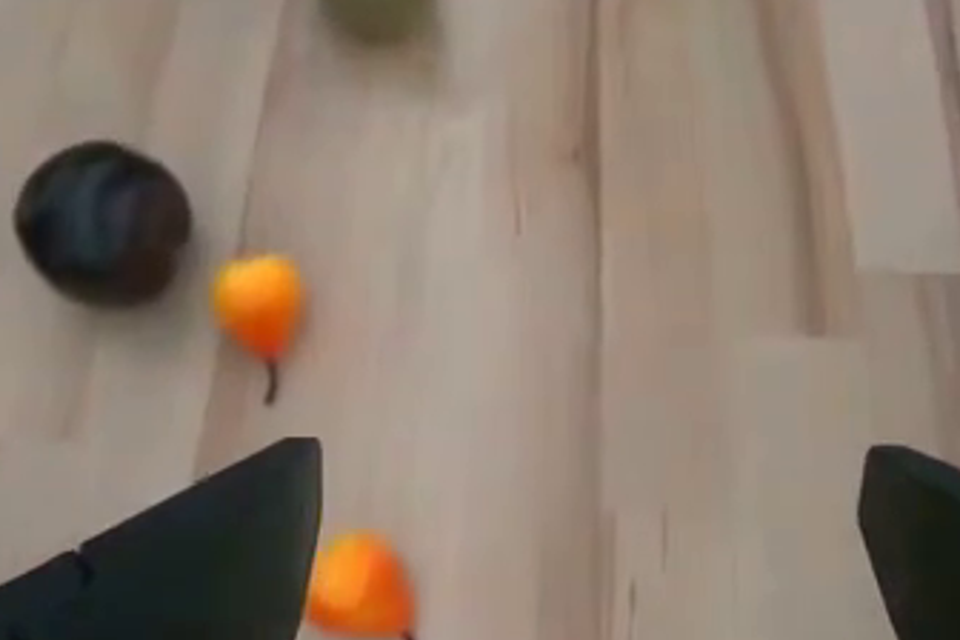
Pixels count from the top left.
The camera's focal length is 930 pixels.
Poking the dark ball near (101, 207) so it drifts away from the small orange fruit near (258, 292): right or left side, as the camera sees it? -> right
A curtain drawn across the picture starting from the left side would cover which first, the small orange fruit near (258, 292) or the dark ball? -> the dark ball
